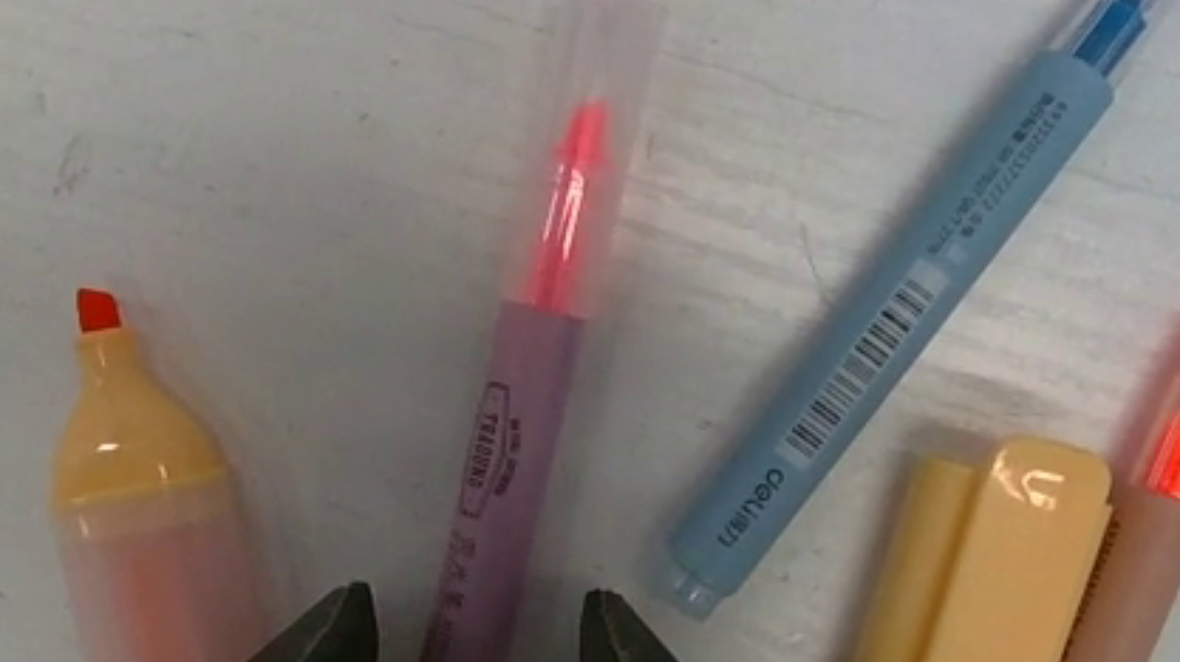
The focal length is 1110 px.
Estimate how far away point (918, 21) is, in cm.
13.8
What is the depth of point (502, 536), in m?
0.143
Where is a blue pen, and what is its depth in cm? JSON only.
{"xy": [1045, 114], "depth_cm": 13.1}
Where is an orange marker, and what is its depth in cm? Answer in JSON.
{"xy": [165, 592], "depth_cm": 14.1}
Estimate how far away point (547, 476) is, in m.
0.145
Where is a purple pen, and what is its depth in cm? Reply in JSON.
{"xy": [606, 43], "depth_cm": 14.1}
